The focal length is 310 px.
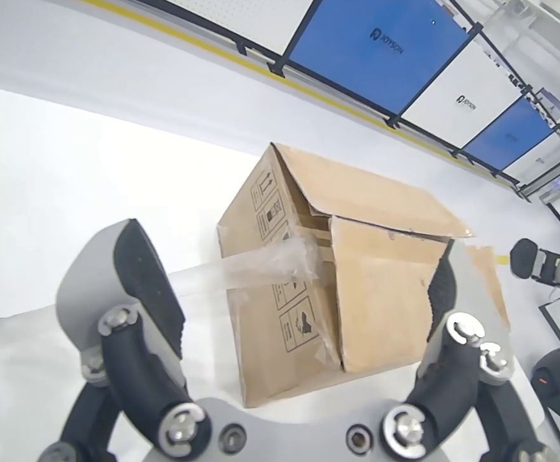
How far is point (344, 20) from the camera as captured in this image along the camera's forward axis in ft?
6.888

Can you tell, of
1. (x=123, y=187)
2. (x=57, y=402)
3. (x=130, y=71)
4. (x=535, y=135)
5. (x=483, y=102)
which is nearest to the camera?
(x=57, y=402)

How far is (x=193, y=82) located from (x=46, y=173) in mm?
1597

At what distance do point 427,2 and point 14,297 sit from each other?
9.285ft

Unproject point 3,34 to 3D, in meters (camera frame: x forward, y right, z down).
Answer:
(1.228, -1.172, -0.827)

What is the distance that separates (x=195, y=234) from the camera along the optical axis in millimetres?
415

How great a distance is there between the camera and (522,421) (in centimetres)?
6.7

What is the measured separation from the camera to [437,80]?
2.654 meters

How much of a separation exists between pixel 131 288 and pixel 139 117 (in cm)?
151.5

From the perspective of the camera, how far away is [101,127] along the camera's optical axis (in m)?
0.431

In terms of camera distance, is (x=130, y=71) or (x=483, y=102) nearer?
(x=130, y=71)

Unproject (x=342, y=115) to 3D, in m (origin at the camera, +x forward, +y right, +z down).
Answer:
(2.510, 0.527, -0.974)

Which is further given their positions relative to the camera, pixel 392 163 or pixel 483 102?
pixel 483 102

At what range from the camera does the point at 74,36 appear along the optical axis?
56.52 inches

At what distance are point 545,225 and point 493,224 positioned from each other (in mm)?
2134

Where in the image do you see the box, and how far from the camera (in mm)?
[384,303], 280 mm

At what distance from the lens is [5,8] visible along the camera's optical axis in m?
1.301

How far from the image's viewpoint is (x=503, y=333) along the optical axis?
83 mm
